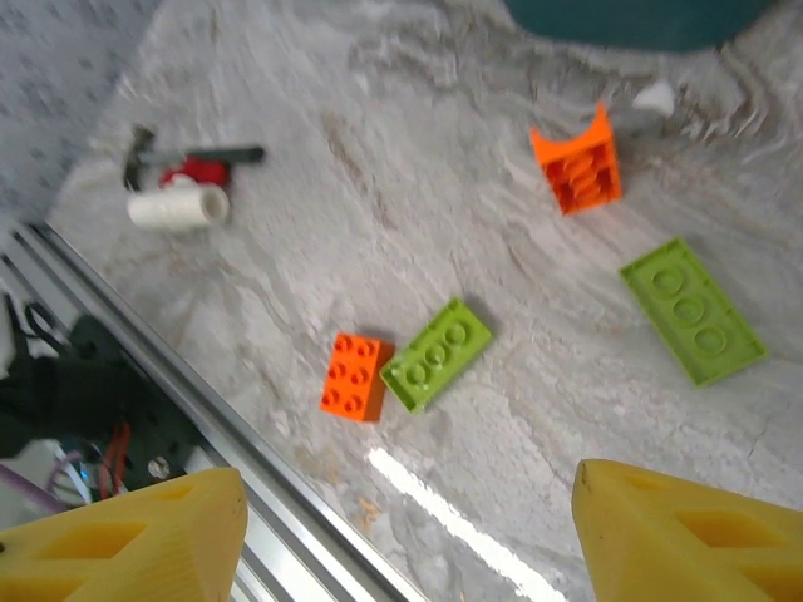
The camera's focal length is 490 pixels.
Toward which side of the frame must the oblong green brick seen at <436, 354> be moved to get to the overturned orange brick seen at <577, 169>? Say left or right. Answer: Right.
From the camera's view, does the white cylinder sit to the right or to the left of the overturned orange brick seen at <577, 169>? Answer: Left.
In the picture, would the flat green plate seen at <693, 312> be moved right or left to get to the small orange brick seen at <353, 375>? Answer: Left.
